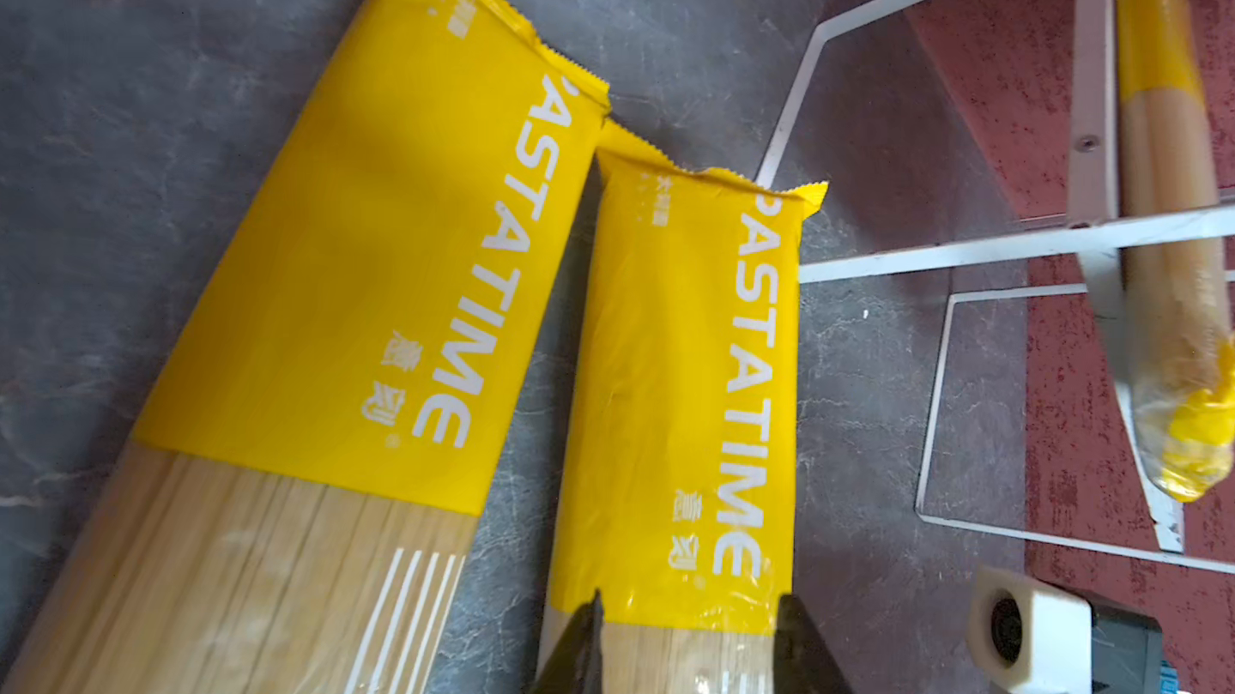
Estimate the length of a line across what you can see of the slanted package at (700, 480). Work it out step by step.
Actual size ~ 7.9 cm
Edge pixels: (564, 465), (793, 491)
Size in the image = sqrt((793 - 564)**2 + (491 - 465)**2) = 230 px
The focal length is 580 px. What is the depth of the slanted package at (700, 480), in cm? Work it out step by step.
Distance = focal length * actual size / size in the image = 580 * 7.9 / 230 = 19.9 cm
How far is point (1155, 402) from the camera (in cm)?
18.7
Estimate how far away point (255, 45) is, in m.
0.156
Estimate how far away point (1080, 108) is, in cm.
22.1
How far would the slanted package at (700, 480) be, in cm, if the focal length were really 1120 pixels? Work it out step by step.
Distance = focal length * actual size / size in the image = 1120 * 7.9 / 230 = 38.5 cm
